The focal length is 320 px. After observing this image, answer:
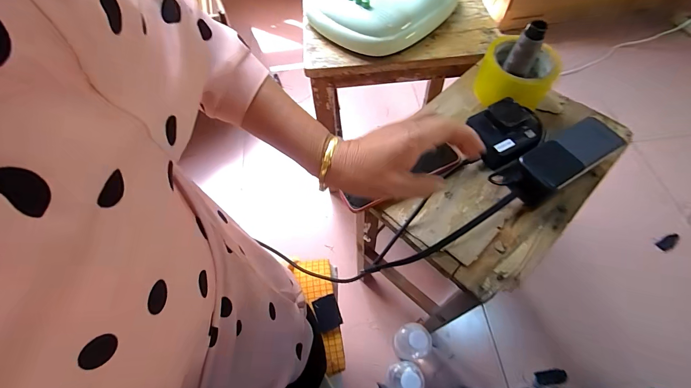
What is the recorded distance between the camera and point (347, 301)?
785 mm

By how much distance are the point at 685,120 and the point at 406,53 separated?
3.514 feet

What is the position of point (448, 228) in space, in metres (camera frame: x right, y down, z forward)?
(0.123, 0.042, 0.380)

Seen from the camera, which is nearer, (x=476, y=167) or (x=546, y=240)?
(x=546, y=240)

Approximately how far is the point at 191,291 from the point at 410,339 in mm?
457

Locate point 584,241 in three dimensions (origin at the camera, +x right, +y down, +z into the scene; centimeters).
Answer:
(64.6, 12.8, 86.2)

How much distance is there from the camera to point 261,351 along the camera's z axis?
0.338 m

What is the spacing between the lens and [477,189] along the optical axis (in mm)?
404

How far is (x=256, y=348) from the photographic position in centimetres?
33.7

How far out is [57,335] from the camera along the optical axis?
0.133m

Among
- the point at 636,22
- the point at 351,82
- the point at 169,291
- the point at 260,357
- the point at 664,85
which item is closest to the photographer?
the point at 169,291

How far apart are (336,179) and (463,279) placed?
0.622ft

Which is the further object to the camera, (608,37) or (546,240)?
(608,37)

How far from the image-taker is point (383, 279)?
0.798 m

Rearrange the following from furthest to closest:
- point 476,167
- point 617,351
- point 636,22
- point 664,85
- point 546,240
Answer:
point 636,22 → point 664,85 → point 617,351 → point 476,167 → point 546,240

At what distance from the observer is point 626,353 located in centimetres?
65.4

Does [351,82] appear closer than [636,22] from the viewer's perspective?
Yes

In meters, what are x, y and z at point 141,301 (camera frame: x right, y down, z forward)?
(-0.106, 0.056, 0.166)

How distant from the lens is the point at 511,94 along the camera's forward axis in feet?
1.419

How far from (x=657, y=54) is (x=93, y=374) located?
1.681 meters

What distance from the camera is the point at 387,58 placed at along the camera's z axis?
55.4 centimetres

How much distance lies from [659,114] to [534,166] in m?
1.079

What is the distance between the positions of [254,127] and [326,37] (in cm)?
36.7
